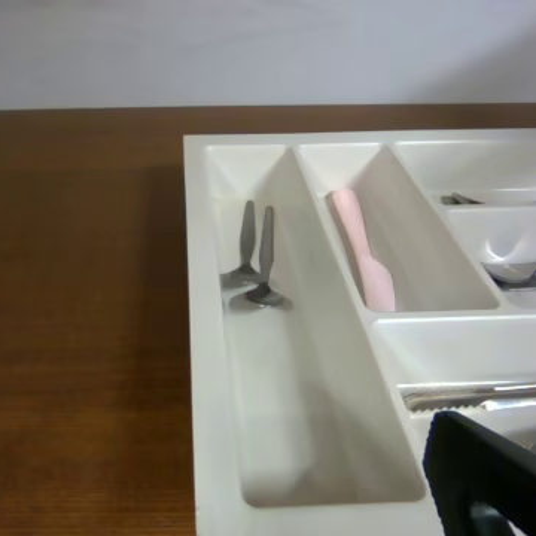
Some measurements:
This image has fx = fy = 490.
fingers to the silver metal spoon at (264, 297) how far
Measure in centimeters. Tell me briefly. -> Looks like 24.2 cm.
